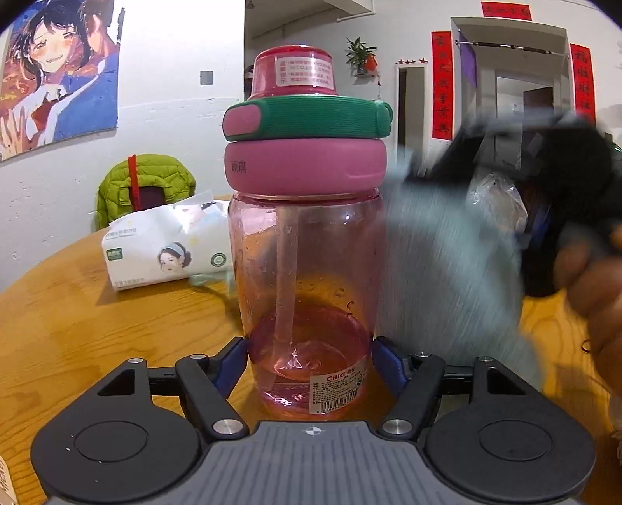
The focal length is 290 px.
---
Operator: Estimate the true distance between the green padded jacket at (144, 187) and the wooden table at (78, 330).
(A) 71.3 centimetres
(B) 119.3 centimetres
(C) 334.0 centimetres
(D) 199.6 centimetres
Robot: B
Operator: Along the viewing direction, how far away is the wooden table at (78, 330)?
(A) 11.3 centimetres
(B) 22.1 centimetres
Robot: B
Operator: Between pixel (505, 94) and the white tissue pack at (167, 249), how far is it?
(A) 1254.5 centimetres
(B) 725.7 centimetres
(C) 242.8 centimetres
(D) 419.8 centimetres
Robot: D
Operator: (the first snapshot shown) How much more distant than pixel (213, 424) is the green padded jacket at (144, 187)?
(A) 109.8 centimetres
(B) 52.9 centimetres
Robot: A
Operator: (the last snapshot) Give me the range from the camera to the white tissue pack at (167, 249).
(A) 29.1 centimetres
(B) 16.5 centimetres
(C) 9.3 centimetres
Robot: A
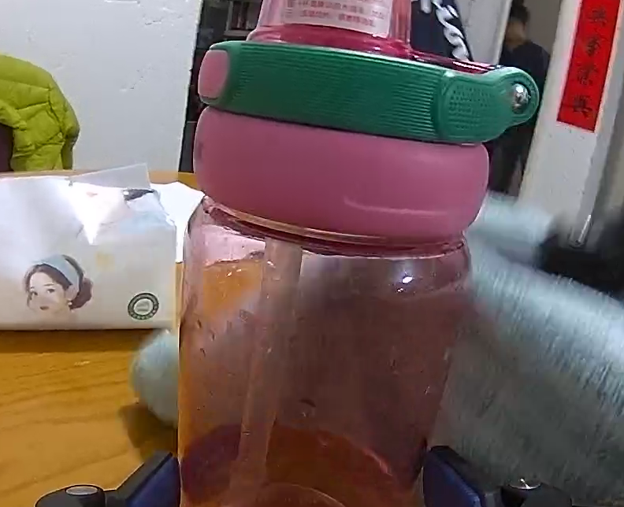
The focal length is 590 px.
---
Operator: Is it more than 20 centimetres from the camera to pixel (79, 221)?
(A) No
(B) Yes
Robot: B
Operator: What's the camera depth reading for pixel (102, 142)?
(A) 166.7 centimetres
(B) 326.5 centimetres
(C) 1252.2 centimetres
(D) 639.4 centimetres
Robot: A
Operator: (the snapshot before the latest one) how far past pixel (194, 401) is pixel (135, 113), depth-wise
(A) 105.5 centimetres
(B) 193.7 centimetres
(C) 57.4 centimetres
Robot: A
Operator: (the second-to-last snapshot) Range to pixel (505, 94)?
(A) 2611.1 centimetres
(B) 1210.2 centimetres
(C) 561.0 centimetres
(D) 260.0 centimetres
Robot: D
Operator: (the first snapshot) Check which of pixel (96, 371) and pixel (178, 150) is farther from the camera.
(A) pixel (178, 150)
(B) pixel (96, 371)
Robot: A
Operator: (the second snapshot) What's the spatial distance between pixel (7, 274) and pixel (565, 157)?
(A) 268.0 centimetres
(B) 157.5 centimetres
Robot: A
